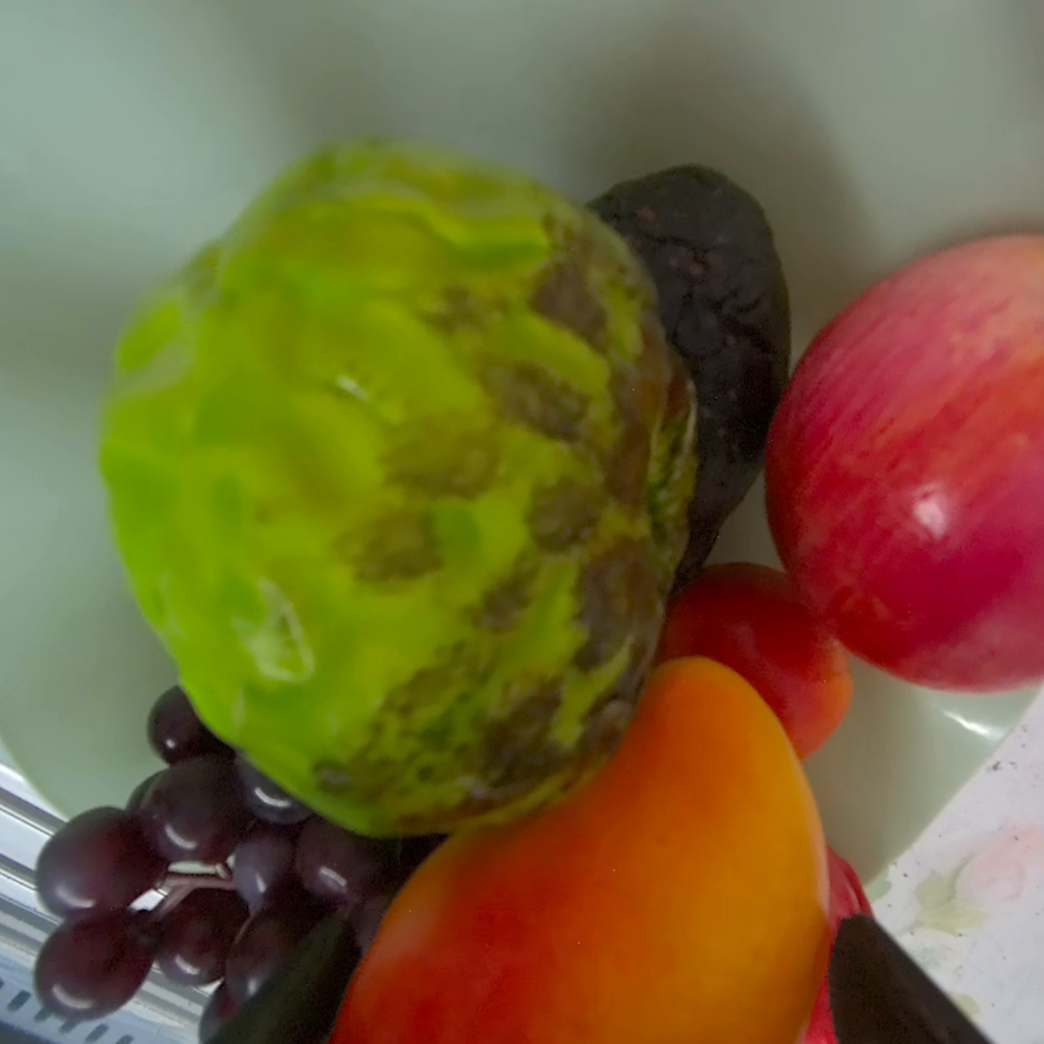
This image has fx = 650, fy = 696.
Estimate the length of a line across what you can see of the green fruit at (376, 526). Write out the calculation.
Physical size ~ 6.4 cm
Opposite edges: (297, 795), (484, 165)
Apparent size = sqrt((484 - 297)**2 + (795 - 165)**2) = 657 px
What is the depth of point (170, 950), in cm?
12.9
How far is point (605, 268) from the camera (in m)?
0.070
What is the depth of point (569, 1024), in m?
0.071
